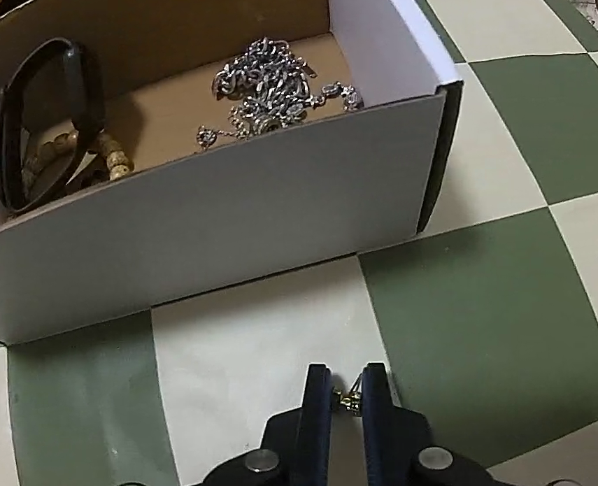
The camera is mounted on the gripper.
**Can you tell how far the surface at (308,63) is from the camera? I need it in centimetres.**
18.5 cm, roughly.

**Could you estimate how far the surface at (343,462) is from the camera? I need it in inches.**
It's 4.6 in away.

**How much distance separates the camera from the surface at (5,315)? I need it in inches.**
It's about 4.8 in away.

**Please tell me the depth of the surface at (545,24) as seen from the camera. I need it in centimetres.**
The surface at (545,24) sits about 18.4 cm away.

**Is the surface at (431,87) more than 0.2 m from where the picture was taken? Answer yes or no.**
no

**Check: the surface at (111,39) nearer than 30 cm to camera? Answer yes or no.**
yes

